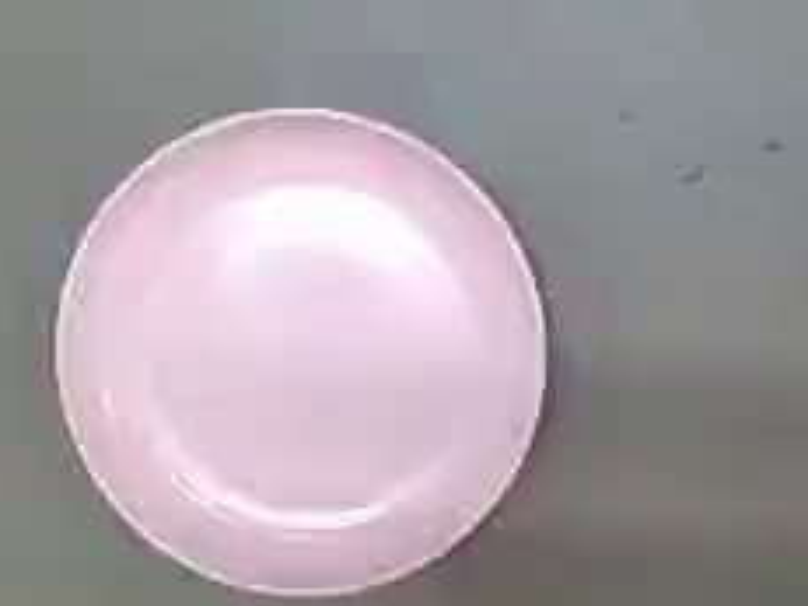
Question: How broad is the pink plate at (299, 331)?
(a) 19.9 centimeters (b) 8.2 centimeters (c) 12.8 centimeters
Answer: (a)

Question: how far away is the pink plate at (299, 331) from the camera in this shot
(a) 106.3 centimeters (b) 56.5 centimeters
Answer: (b)

